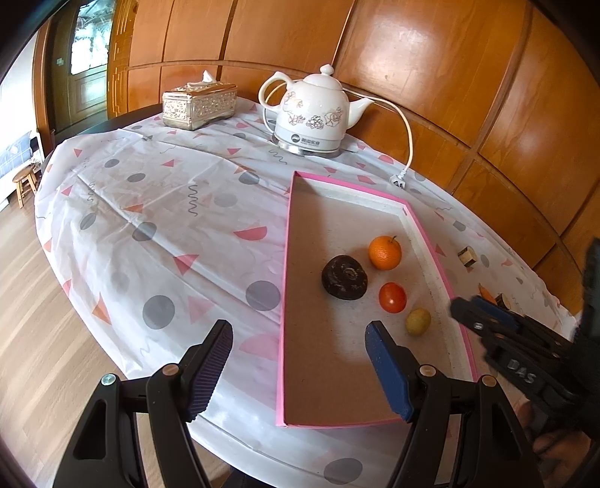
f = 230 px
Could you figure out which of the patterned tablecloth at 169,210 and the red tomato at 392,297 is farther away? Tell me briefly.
The patterned tablecloth sits farther back.
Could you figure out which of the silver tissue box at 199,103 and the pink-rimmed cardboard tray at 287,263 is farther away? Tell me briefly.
The silver tissue box sits farther back.
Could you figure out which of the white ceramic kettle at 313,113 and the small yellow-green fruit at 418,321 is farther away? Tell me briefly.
The white ceramic kettle sits farther back.
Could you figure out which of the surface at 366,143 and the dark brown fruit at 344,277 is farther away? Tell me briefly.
The surface at 366,143 sits farther back.
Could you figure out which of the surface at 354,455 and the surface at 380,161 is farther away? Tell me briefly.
The surface at 380,161 sits farther back.
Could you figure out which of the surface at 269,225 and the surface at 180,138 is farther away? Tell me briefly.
The surface at 180,138 sits farther back.
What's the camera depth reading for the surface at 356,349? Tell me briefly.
Around 18.3 centimetres.
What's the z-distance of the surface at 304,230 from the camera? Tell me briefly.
About 26.7 centimetres from the camera.
